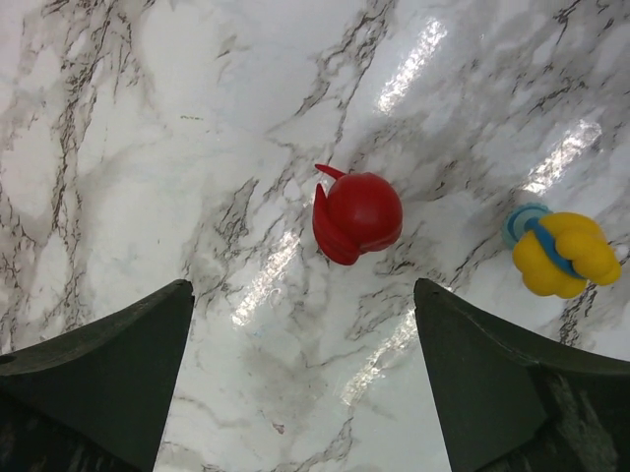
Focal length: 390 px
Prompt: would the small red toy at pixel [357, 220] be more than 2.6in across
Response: nope

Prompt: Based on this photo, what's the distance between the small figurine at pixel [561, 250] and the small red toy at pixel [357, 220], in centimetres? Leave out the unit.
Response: 7.0

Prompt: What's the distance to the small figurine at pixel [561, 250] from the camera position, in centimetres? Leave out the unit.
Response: 12.9

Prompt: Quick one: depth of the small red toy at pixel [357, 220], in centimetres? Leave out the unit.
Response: 14.7

